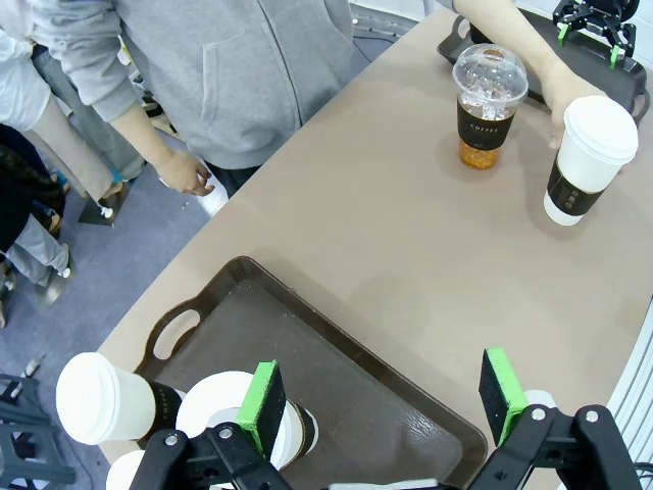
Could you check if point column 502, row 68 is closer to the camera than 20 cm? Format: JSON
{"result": false}
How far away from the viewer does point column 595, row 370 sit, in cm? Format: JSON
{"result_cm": 33.7}
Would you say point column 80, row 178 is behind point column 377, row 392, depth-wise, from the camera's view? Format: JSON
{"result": true}
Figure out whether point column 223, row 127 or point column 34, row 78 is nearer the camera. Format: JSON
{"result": "point column 223, row 127"}
